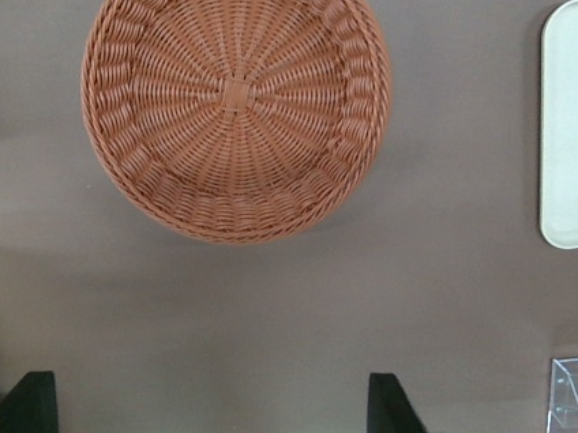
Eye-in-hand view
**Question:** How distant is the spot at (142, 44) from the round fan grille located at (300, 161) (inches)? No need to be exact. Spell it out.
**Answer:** Not visible.

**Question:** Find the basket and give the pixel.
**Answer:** (235, 83)

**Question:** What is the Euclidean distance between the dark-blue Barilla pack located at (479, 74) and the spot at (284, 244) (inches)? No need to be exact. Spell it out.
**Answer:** No dark-blue Barilla pack in view.

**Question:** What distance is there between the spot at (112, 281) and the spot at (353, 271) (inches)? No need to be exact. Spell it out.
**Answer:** Eleven inches.

